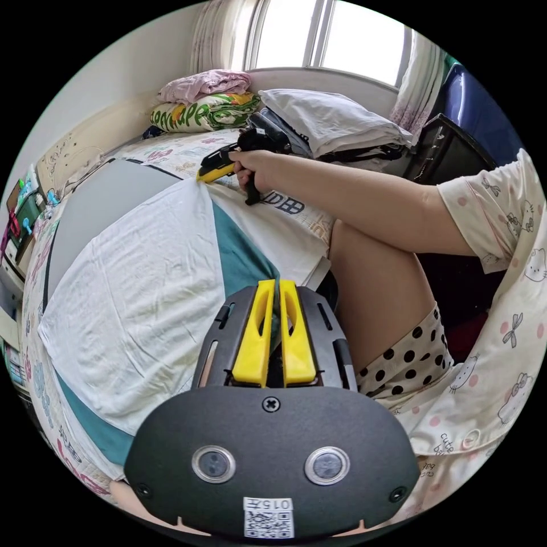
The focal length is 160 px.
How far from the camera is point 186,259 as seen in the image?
31.9 cm

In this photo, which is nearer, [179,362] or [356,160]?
[179,362]

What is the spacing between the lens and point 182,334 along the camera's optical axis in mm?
243

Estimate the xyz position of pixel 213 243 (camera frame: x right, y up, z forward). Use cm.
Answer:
(-14.2, 8.3, 34.8)

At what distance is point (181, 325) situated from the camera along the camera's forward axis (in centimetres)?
25.1

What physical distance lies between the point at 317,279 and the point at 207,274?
0.752ft

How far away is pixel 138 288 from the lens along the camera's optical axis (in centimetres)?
27.3

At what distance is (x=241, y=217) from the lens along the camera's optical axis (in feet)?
1.36

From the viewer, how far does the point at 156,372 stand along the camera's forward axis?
20.4 centimetres

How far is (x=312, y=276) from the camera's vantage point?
0.34 metres

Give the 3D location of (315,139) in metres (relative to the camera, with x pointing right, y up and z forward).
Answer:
(0.140, 0.490, 0.422)

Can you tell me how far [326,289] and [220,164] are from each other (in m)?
0.46

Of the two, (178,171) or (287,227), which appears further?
(178,171)

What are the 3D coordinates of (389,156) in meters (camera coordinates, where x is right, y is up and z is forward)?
(0.545, 0.586, 0.510)

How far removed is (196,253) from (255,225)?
0.541 feet

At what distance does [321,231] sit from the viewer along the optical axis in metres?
0.46

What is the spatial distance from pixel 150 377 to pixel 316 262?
0.40 meters

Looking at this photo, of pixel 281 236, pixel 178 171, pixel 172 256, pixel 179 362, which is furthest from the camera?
pixel 178 171

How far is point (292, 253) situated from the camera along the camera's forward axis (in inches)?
14.16

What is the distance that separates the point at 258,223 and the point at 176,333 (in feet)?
1.06

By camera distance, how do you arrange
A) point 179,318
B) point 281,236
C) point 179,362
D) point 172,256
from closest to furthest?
point 179,362, point 179,318, point 172,256, point 281,236

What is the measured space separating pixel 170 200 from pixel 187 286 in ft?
1.12

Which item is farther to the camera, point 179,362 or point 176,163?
point 176,163
